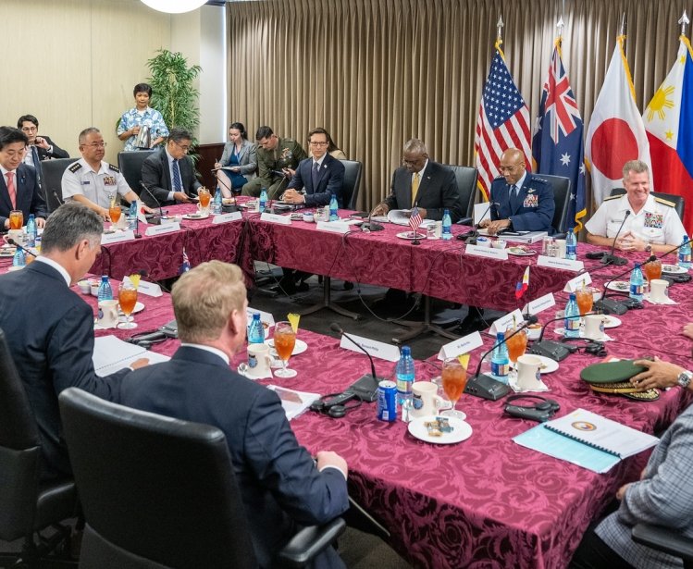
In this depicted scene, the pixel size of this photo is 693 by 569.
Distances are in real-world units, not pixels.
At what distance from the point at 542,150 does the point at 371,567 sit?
15.3 ft

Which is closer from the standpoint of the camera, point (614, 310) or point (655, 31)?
point (614, 310)

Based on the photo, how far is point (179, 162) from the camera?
6.29 metres

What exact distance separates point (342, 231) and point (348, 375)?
102 inches

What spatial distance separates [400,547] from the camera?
1.91 m

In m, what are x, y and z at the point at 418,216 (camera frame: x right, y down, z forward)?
(0.44, -0.41, 4.95)

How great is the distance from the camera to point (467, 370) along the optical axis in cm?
256

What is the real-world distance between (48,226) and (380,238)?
270 centimetres

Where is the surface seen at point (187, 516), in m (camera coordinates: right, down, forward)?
(-0.29, 0.43, 1.51)

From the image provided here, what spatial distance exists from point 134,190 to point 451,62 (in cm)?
314

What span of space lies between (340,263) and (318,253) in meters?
0.19

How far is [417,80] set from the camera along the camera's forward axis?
25.6ft

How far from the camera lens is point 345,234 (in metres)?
5.00

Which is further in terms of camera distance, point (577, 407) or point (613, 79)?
point (613, 79)

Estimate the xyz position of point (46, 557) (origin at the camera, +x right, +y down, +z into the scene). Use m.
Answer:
(-0.89, 0.81, 2.43)

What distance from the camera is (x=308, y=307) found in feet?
18.8

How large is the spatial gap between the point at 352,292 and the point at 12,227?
8.24ft

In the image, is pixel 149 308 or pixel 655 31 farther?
pixel 655 31

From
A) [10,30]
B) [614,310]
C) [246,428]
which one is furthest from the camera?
[10,30]

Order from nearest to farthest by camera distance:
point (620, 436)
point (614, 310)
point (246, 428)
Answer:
point (246, 428) < point (620, 436) < point (614, 310)

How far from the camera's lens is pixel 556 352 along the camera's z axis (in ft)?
8.87

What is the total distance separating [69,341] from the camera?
2.12 metres

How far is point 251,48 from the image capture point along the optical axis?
903cm
